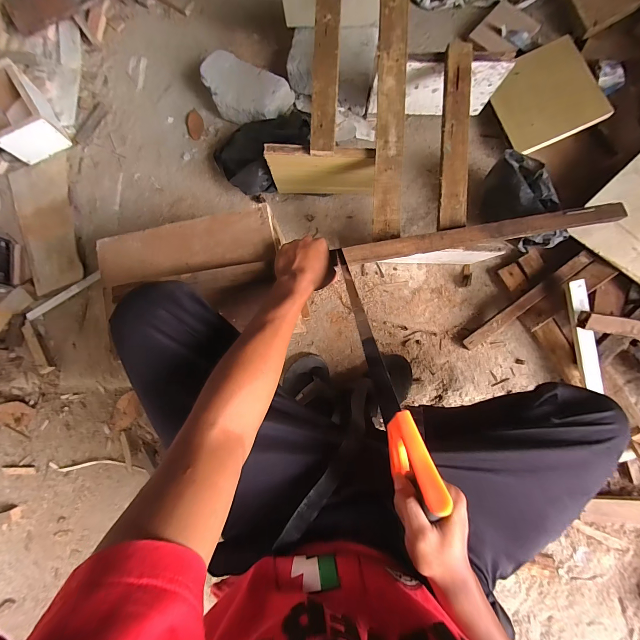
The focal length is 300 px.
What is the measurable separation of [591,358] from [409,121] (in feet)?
2.212

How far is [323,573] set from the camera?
1.021 ft

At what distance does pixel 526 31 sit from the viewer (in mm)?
712

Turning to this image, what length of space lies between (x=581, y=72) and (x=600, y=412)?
746 millimetres

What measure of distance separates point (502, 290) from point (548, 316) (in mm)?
105

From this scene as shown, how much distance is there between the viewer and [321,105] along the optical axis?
0.540 metres

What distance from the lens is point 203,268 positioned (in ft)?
1.724

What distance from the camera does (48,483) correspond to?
0.776 metres

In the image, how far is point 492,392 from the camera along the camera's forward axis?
68.1 centimetres

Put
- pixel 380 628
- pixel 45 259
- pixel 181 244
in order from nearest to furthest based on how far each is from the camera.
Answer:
pixel 380 628 → pixel 181 244 → pixel 45 259

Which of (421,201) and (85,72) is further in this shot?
(85,72)

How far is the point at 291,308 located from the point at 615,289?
69.7 centimetres

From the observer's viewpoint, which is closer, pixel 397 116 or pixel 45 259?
pixel 397 116

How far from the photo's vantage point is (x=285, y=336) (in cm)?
37.8

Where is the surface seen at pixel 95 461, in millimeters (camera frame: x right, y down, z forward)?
(-594, 375, 780)

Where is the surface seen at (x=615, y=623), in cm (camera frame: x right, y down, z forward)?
(67.0, 68.8, 67.0)

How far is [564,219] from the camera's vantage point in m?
0.537

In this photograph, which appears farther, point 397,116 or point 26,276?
point 26,276

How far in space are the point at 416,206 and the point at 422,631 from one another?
2.407 ft

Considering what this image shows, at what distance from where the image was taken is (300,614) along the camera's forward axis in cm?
25.0

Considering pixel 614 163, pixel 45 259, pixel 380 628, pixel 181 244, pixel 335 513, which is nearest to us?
pixel 380 628

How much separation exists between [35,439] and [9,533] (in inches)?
10.20

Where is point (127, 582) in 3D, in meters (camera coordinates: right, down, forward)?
(-0.108, 0.147, 0.166)
